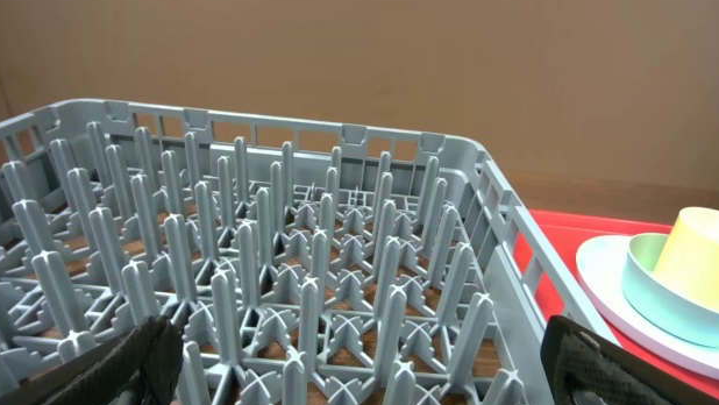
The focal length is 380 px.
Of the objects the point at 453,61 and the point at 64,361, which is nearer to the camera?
the point at 64,361

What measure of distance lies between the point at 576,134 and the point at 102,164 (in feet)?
2.223

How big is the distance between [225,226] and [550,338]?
0.357 metres

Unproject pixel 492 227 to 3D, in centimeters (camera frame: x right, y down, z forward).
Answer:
(12.7, 2.4, 35.9)

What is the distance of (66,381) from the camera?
62 mm

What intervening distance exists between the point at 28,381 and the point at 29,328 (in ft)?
0.153

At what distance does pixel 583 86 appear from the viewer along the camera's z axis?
57.0cm

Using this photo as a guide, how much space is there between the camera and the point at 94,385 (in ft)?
0.219

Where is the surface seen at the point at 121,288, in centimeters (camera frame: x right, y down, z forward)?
(-18.9, 6.8, 30.0)

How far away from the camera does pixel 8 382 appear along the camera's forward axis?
0.757ft

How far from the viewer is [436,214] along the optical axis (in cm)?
39.1

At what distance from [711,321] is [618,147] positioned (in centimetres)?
39.3

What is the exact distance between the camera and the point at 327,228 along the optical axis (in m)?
0.388

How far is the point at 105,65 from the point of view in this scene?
578 mm

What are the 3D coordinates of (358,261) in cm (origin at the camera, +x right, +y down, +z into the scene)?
(0.0, 5.8, 37.3)

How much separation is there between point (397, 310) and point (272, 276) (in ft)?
0.517

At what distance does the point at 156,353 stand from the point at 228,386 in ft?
0.640

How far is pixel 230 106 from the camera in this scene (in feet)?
1.984

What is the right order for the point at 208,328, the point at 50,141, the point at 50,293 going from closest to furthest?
the point at 50,293 < the point at 208,328 < the point at 50,141

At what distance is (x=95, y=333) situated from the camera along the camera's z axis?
0.270m

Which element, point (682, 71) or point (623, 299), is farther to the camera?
point (682, 71)

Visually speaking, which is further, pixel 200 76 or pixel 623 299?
pixel 200 76

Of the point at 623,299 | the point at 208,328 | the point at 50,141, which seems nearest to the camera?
the point at 208,328
